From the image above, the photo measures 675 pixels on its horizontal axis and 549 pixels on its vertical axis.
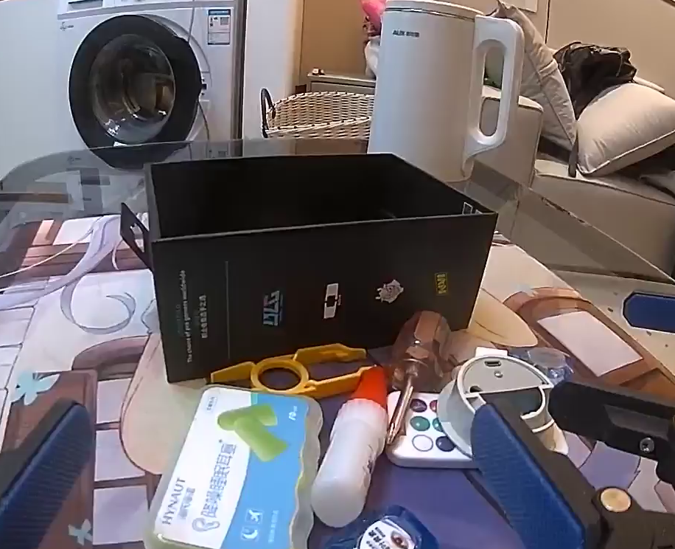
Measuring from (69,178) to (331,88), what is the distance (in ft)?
3.573

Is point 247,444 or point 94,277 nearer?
point 247,444

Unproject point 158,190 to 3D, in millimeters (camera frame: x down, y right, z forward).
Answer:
(-53, -111, 264)

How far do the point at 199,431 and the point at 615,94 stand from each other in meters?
1.603

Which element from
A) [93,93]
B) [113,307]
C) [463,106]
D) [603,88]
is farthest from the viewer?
[603,88]

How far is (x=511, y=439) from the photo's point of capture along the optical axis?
0.093m

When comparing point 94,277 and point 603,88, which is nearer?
point 94,277

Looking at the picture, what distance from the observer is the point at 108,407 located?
0.178m

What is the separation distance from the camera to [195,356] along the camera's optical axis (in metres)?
0.198

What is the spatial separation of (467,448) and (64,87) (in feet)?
4.995

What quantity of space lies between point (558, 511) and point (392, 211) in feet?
0.917

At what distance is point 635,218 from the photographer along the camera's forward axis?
46.12 inches

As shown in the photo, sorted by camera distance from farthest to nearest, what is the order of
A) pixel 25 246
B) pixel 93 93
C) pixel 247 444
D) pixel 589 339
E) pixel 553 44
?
pixel 553 44, pixel 93 93, pixel 25 246, pixel 589 339, pixel 247 444

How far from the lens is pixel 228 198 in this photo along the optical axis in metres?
0.286

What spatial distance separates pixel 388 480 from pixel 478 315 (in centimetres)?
14.6

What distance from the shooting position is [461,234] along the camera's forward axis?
22.9 cm

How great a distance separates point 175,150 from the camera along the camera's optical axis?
609mm

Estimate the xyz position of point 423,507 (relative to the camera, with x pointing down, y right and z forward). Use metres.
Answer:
(0.089, 0.035, 0.156)

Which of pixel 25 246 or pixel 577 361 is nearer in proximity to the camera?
pixel 577 361

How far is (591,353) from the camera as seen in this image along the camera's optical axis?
0.834ft

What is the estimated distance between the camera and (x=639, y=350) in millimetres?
261

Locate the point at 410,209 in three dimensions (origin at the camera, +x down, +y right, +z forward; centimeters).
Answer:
(-4.5, 5.1, 31.2)

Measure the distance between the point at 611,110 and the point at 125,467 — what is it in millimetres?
1551
